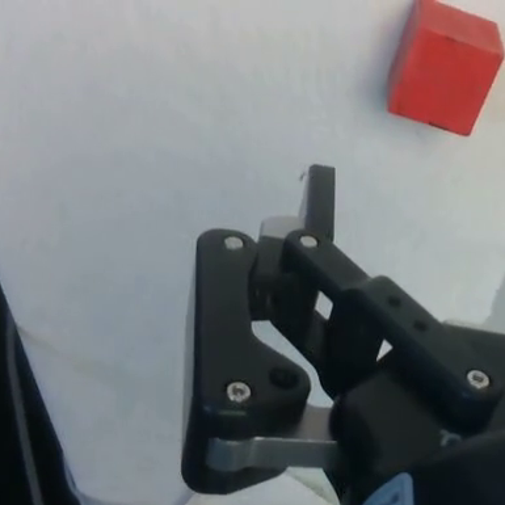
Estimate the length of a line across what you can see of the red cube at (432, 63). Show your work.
Physical span ≈ 5.8 cm
Opposite edges: (397, 51), (492, 84)
Apparent span = √((492 − 397)² + (84 − 51)²) = 101 px
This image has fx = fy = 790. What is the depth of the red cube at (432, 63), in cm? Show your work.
Distance from the camera = focal length × physical span / apparent span = 790 × 5.8 / 101 = 45.4 cm
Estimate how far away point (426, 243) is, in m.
0.552
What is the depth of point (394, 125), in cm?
49.8
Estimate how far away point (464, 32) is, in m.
0.425
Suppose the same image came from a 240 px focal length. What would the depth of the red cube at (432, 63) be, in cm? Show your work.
Distance from the camera = focal length × physical span / apparent span = 240 × 5.8 / 101 = 13.8 cm
